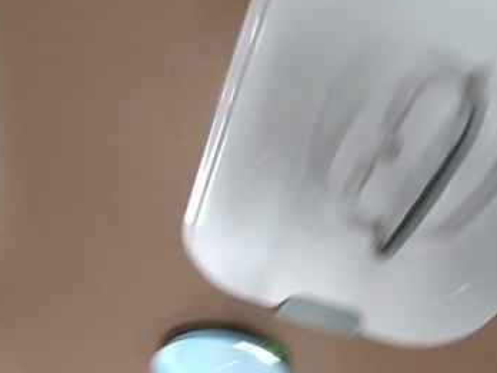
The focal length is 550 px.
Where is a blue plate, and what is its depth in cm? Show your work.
Location: (213, 369)
Edge pixels: (152, 370), (289, 370)
Size in pixels = 289 - 152 = 137 px
True size ≈ 19.3 cm
Distance from the camera = focal length × true size / size in pixels = 550 × 19.3 / 137 = 77.5 cm
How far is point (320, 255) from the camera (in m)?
0.38
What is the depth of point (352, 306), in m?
0.41
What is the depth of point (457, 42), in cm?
26.6
